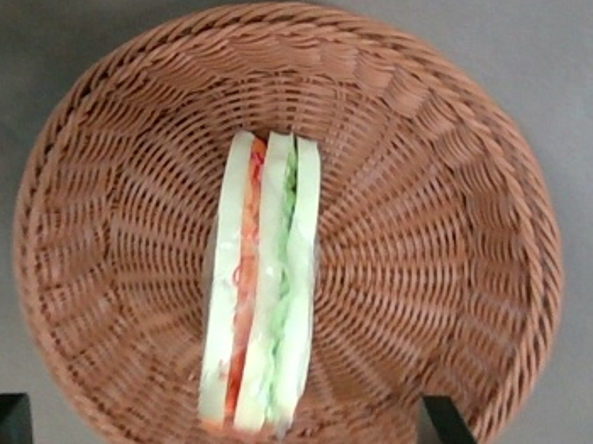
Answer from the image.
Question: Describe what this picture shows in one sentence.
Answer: A wrapped sandwich with white bread and orange-red and green fillings lies in a round brown woven basket on a grey surface.

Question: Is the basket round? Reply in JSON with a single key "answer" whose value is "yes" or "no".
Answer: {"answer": "yes"}

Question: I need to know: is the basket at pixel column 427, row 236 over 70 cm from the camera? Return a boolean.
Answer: False

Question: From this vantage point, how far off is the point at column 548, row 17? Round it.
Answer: The range from the camera to the point at column 548, row 17 is 35 cm.

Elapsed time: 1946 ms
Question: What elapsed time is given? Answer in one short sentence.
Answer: The elapsed time is 1946 ms.

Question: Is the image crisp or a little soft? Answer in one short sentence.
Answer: The image is a little soft, with fine details blurred.

